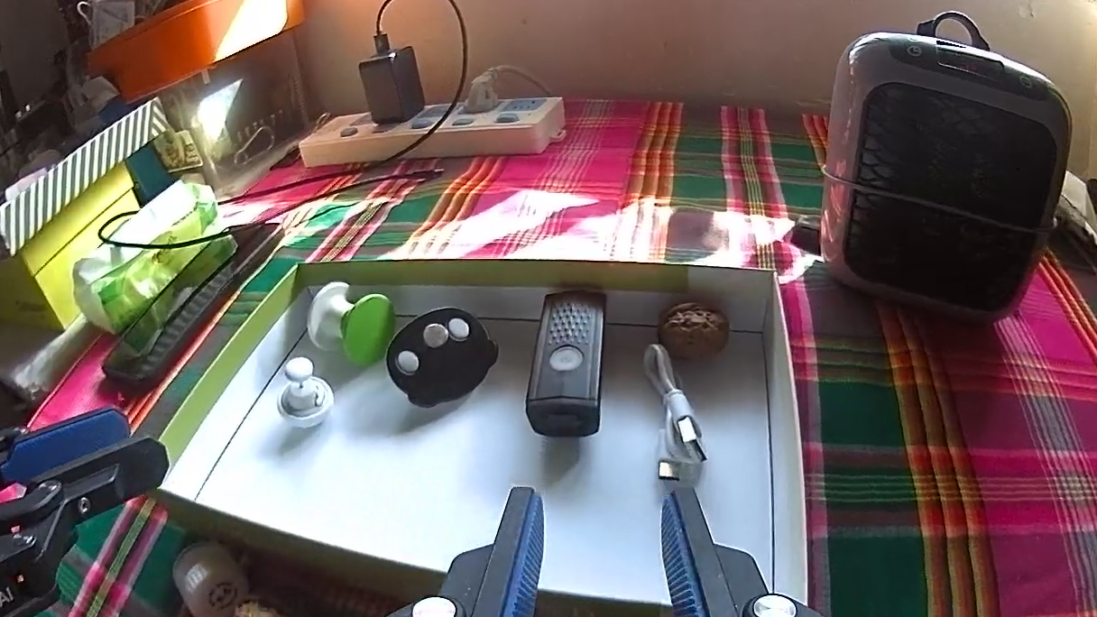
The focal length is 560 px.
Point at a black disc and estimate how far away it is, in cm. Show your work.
Pixel: (439, 356)
Endpoints: (399, 389), (482, 324)
Size in pixels = √((482 − 399)² + (389 − 324)²) = 105 px
Real size ≈ 4.5 cm
Distance = focal length × real size ÷ size in pixels = 560 × 4.5 ÷ 105 = 24.0 cm
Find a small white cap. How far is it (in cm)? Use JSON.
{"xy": [211, 579], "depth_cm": 14.9}
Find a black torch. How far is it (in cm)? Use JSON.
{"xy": [567, 363], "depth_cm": 21.1}
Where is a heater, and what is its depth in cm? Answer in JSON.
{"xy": [944, 176], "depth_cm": 19.8}
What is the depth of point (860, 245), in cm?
23.9
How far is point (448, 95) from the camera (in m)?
0.554
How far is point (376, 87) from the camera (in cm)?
42.3
